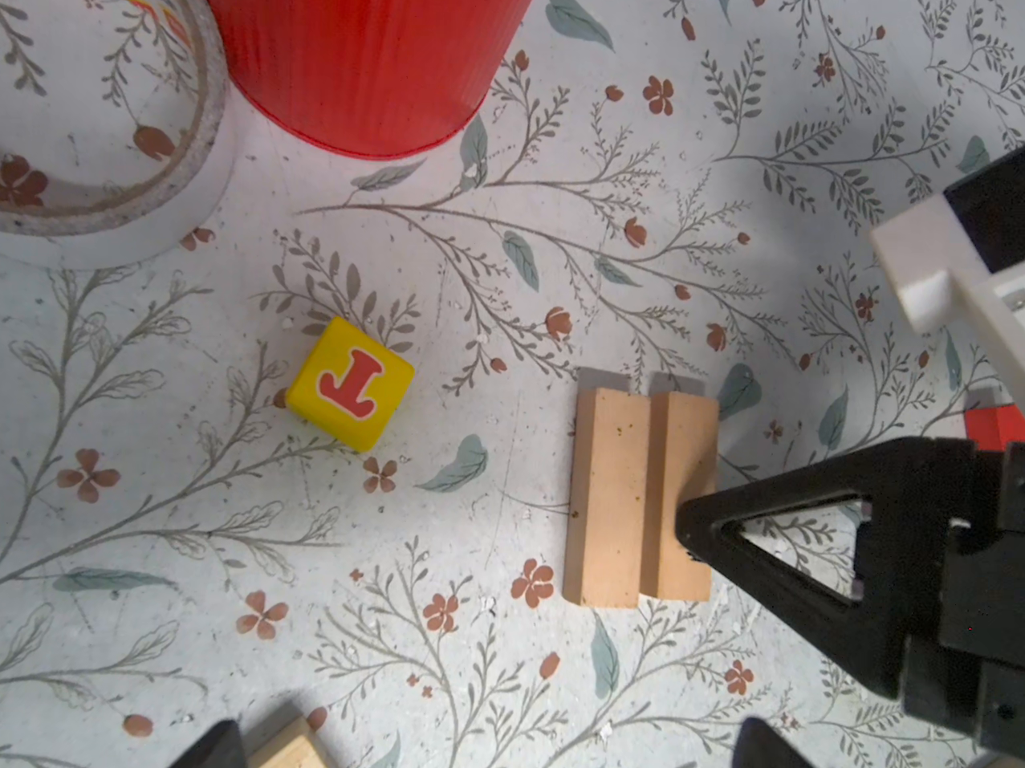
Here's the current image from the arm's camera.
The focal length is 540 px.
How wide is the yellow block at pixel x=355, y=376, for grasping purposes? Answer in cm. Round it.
3 centimeters
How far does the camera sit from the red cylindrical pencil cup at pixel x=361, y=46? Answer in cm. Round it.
14 centimeters
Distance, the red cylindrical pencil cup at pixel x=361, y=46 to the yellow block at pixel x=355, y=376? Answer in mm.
82 millimeters
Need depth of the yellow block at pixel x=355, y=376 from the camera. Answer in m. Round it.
0.17 meters
